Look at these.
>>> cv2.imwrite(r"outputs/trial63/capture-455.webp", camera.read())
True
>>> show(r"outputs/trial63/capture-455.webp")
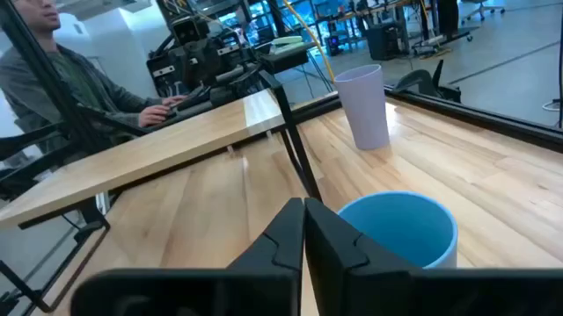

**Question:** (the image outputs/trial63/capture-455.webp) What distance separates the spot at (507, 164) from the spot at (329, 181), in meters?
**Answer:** 0.23 metres.

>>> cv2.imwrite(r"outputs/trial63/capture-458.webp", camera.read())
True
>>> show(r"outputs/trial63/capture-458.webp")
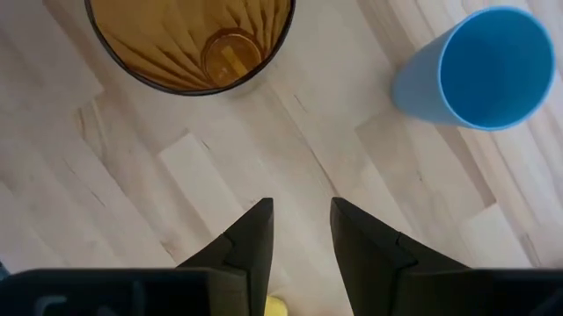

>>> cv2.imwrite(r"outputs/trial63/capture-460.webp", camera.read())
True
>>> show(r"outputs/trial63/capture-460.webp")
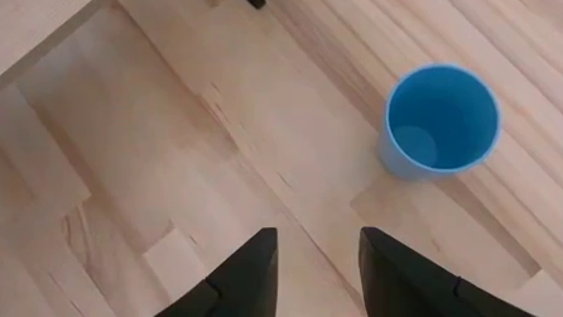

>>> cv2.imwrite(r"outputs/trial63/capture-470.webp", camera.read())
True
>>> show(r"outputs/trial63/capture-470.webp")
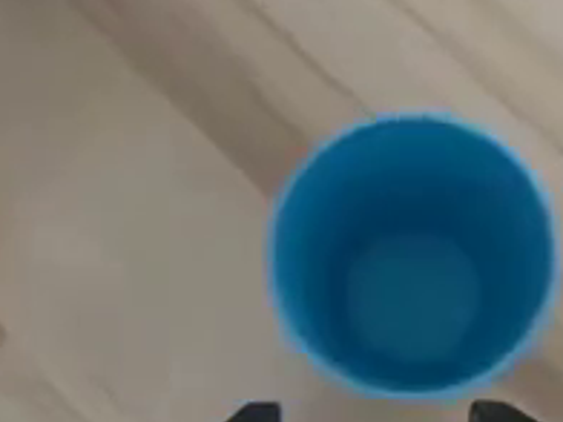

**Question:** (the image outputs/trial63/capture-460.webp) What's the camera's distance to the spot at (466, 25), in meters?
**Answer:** 0.41 metres.

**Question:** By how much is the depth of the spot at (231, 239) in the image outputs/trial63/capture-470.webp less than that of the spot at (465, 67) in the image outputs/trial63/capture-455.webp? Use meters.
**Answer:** 2.36 metres.

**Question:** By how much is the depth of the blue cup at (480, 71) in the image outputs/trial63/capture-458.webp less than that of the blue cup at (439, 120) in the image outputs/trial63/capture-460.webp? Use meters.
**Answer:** 0.12 metres.

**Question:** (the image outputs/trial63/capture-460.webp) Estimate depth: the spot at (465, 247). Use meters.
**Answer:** 0.36 metres.

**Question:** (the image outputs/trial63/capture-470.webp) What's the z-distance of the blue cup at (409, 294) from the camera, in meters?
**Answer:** 0.35 metres.

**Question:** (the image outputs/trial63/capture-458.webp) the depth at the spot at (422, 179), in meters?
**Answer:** 0.30 metres.

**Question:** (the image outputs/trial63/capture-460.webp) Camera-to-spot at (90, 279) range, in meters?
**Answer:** 0.38 metres.

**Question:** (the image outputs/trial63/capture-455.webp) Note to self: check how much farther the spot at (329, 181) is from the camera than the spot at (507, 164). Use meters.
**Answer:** 0.10 metres.

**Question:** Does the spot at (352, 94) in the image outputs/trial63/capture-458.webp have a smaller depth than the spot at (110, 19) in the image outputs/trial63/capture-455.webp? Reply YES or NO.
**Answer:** YES.

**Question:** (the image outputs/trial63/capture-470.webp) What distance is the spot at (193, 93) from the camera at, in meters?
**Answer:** 0.38 metres.

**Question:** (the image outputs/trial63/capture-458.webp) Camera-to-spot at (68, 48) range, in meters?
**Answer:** 0.27 metres.

